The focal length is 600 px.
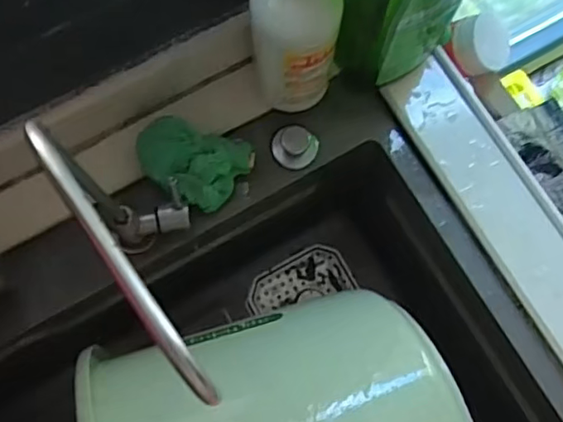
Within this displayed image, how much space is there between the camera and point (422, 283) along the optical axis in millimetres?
635

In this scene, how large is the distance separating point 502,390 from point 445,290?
0.367 ft

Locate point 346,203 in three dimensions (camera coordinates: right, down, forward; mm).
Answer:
(80, -10, 735)

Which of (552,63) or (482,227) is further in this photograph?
(552,63)

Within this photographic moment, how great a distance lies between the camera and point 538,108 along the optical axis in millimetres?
721

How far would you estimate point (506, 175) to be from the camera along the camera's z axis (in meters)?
0.545

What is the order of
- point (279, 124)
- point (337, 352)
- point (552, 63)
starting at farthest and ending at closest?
point (552, 63), point (279, 124), point (337, 352)

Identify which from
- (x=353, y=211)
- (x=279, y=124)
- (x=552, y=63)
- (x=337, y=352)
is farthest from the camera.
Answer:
(x=552, y=63)

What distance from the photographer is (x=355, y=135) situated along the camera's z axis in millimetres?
566

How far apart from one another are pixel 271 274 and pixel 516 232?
310mm

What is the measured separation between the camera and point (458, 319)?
0.599m

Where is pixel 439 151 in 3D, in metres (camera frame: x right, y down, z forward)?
(0.147, -0.055, 0.555)

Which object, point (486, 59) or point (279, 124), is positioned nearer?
point (279, 124)

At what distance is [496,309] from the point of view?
1.738 ft

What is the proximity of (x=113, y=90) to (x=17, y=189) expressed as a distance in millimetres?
127

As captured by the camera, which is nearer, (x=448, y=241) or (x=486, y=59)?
(x=448, y=241)

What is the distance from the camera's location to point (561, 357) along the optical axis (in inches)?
20.16

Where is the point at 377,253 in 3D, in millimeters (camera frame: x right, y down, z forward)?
(116, 51, 718)

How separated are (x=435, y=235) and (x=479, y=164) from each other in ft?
0.255

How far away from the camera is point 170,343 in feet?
0.831

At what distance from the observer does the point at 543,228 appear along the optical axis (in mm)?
531

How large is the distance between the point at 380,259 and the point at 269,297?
5.65 inches

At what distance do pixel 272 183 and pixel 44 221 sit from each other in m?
0.212
